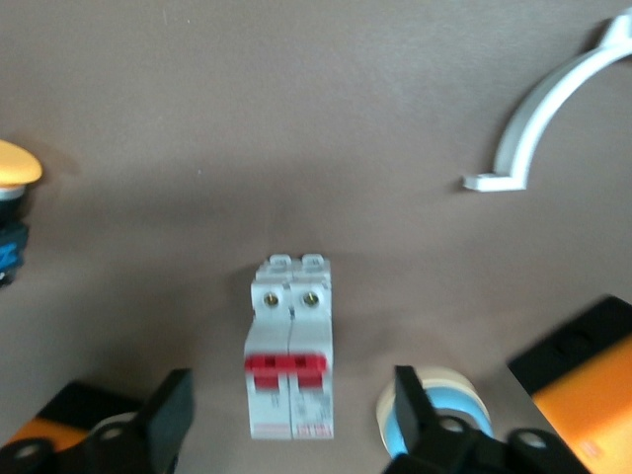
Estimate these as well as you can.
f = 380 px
closest to lens, the breaker at (x=289, y=345) or pixel (x=429, y=46) ... The breaker at (x=289, y=345).
pixel (x=199, y=94) distance from viewpoint ... 7 inches.
pixel (x=19, y=202) observed depth ... 8 inches.
